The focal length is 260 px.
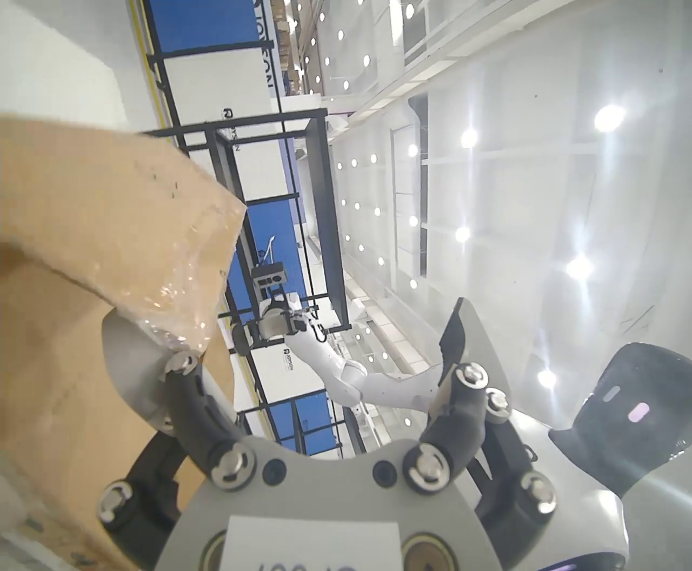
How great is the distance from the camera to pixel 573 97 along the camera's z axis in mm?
2749

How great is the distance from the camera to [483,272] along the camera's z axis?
444.6 centimetres

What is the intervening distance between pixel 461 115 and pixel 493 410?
519.9 centimetres

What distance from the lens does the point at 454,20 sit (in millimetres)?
3124

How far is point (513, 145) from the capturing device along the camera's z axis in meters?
3.496

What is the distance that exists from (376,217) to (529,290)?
3.500 metres

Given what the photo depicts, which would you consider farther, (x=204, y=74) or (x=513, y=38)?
(x=513, y=38)

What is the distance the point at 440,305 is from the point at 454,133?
3.183 metres

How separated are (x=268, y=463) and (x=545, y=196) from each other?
458.8 cm

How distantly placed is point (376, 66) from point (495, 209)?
3230 millimetres

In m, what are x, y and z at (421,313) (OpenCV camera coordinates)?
(2.064, 0.528, 5.897)

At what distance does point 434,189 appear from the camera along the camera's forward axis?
4.761m

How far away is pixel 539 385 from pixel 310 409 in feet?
12.224

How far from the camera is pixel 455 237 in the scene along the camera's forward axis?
4656 millimetres

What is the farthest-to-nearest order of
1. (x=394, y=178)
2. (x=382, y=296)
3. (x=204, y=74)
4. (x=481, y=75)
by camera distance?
1. (x=382, y=296)
2. (x=394, y=178)
3. (x=481, y=75)
4. (x=204, y=74)

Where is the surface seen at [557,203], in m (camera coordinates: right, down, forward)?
(2.999, -1.153, 3.264)

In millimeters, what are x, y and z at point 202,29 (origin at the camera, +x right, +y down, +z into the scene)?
(-1164, -2362, 2158)

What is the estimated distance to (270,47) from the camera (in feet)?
7.634

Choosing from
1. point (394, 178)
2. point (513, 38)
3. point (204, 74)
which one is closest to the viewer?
point (204, 74)

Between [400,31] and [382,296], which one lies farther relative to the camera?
[382,296]

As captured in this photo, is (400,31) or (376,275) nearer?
(400,31)

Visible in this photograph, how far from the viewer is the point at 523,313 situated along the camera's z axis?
403.4cm

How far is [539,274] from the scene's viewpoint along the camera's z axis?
12.059 ft
